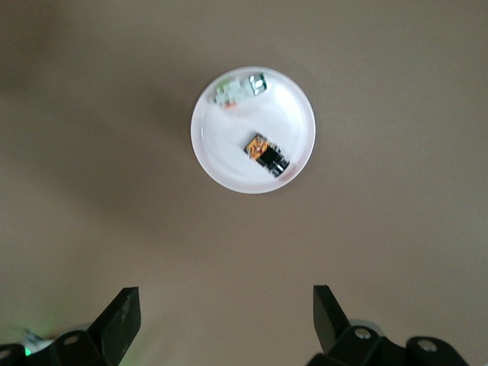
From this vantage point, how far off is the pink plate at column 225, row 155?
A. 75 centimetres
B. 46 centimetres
B.
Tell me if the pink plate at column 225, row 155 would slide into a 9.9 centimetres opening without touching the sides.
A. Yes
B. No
B.
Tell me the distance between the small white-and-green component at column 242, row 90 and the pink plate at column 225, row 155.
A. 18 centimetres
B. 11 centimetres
B.
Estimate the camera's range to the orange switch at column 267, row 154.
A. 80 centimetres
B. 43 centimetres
B.
